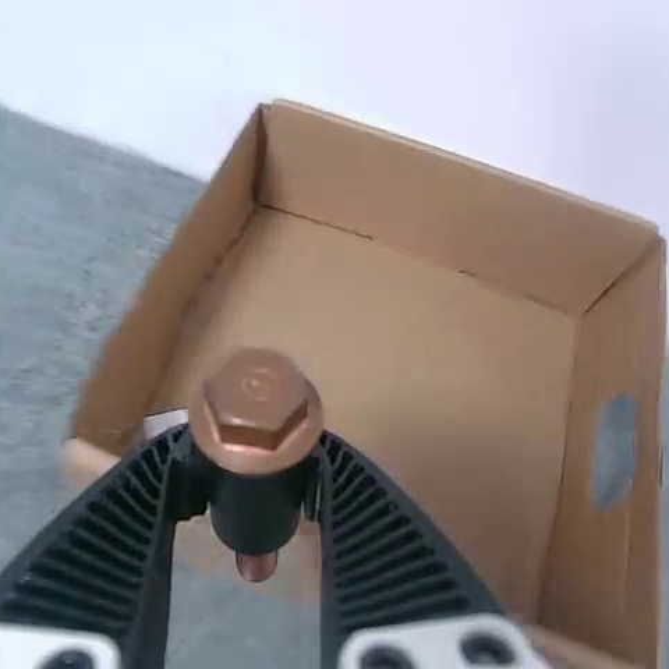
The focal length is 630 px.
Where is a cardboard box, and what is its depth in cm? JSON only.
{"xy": [464, 307], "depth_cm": 33.3}
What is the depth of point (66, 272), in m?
0.316
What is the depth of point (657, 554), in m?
0.210
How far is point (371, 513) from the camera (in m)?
0.102
